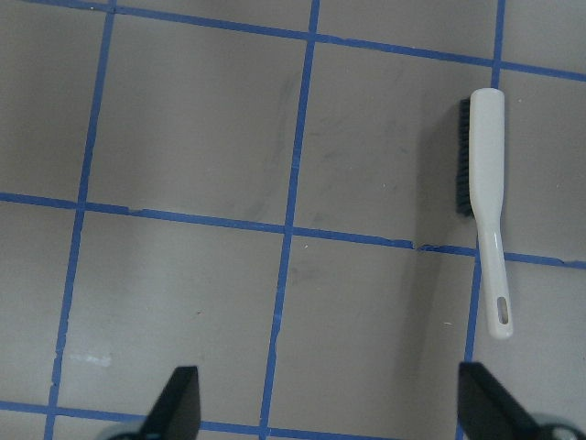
Input: Does the handle at (495, 284) surpass 0.044 m in width?
a) No
b) Yes
Output: a)
Input: Guess the length of the handle at (495, 284).
a) 0.061 m
b) 0.242 m
c) 0.484 m
d) 0.121 m
Output: d)
Input: What's the z-distance of the handle at (495, 284) from the camera?
a) 0.456 m
b) 0.671 m
c) 0.309 m
d) 0.989 m
Output: a)
